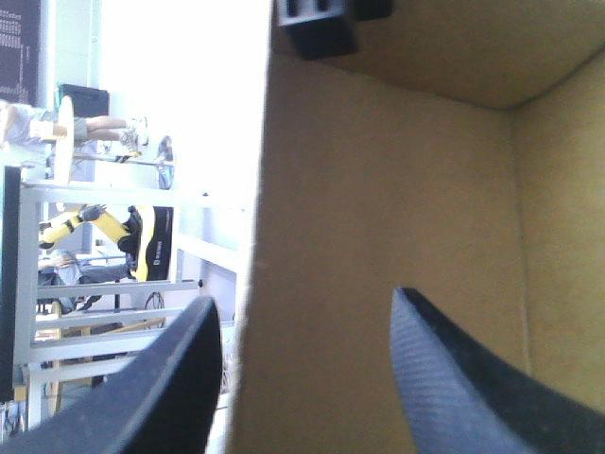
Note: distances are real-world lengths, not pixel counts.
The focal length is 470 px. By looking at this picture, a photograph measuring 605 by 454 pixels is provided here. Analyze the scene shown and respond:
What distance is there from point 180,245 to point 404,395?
314.2 cm

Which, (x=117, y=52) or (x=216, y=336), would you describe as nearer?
(x=216, y=336)

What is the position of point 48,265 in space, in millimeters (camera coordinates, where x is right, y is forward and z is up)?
(-1789, 3378, -443)

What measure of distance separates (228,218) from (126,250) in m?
1.186

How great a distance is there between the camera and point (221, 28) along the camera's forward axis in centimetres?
277.3

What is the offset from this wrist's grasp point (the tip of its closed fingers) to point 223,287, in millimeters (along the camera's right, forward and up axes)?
(-468, 2781, -487)

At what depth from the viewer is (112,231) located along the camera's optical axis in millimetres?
3482

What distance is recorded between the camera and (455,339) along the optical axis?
0.090 metres

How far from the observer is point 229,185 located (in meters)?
2.605

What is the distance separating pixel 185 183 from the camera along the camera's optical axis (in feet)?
10.486

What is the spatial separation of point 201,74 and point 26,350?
77.51 inches

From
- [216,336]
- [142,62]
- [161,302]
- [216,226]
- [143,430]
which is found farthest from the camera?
[142,62]

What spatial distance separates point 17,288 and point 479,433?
1.752 m

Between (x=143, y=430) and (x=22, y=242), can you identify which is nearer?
(x=143, y=430)

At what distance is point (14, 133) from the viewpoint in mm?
3339

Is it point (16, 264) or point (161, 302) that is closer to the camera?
point (16, 264)

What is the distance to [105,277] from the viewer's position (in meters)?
3.505

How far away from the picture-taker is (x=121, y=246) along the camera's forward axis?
349.2cm

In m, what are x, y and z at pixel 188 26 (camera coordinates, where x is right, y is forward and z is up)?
(-0.764, 3.265, 1.233)

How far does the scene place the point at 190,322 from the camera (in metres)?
0.100

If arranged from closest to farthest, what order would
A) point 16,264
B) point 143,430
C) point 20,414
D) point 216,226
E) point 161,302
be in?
point 143,430
point 16,264
point 20,414
point 216,226
point 161,302

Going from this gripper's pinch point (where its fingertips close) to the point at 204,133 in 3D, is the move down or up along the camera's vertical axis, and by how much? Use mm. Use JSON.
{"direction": "up", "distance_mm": 470}

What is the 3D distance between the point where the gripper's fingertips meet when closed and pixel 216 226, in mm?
2778

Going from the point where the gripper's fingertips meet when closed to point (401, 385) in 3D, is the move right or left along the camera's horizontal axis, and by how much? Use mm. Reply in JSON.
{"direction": "right", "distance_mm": 22}

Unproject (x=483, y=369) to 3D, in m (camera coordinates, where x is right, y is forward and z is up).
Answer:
(0.031, 0.079, -0.028)

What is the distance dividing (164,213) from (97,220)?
51.8 centimetres

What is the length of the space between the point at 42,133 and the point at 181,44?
112.7cm
